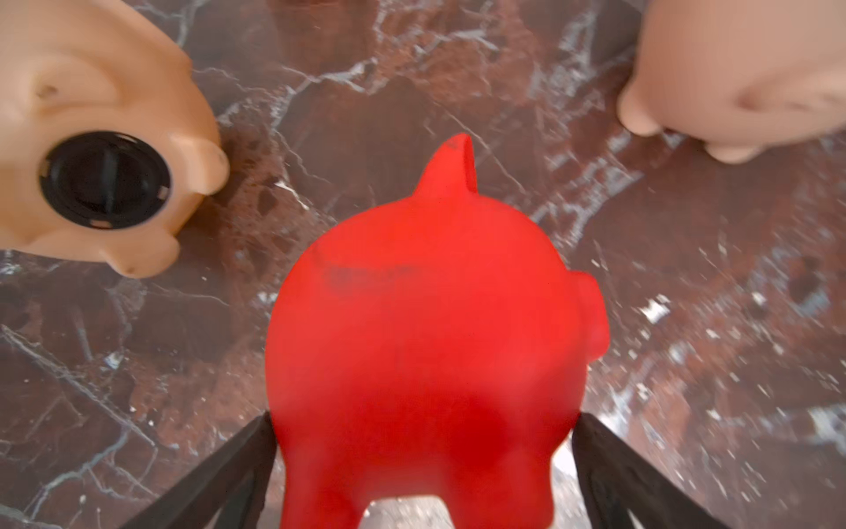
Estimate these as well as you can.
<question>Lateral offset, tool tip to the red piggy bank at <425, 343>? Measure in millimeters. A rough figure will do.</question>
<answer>Right: 1 millimeter</answer>
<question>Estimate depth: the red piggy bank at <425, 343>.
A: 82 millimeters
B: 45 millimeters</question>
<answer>A</answer>
